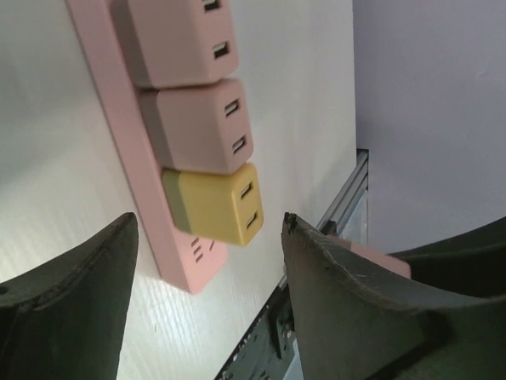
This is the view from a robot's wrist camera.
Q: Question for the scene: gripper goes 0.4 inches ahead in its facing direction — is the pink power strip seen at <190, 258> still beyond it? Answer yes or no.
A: Yes.
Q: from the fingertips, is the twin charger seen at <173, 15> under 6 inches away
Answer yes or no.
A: Yes.
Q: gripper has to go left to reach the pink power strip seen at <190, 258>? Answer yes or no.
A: Yes.
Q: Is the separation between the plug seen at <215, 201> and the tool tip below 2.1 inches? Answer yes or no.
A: Yes.
